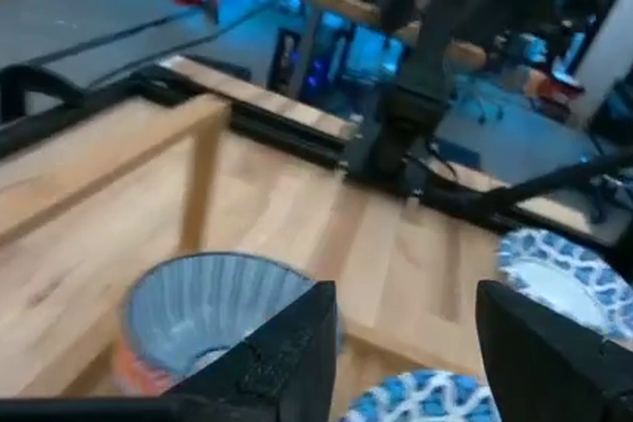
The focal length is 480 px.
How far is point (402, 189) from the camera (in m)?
0.661
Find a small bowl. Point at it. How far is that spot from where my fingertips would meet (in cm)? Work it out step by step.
Where the fingertips would meet: pixel (408, 303), depth ≈ 11.0 cm
Small bowl: pixel (207, 316), depth ≈ 29.6 cm
Ahead = object depth - fingertip depth = 29.6 - 11.0 = 18.6 cm
Right of the fingertips ≈ -10.8 cm
Down from the fingertips ≈ 4.1 cm
Straight-line distance = √(ahead² + right² + down²) = √(18.6² + (-10.8)² + 4.1²) = 21.9 cm
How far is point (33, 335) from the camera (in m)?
0.335
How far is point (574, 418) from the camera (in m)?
0.066
